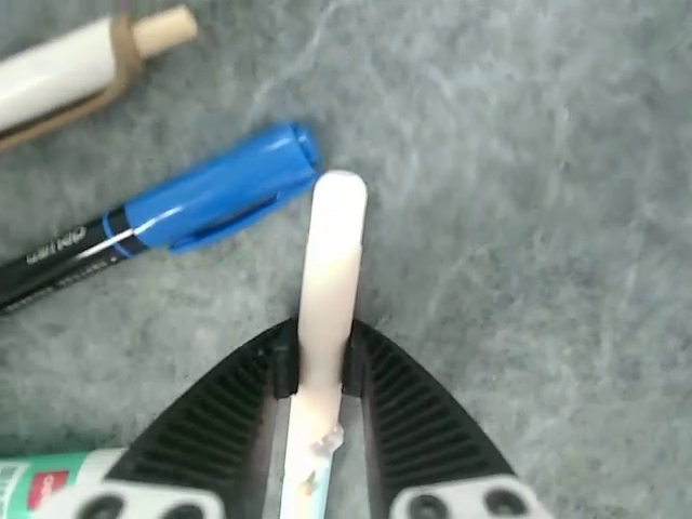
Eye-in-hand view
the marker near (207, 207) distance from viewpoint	4.0 in
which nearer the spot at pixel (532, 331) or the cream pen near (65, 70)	the cream pen near (65, 70)
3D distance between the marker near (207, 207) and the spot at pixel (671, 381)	4.8 in
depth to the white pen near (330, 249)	4.1 in
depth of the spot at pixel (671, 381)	4.9 in
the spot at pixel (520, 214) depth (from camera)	4.4 in
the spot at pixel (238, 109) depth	4.1 in
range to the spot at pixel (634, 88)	4.0 in
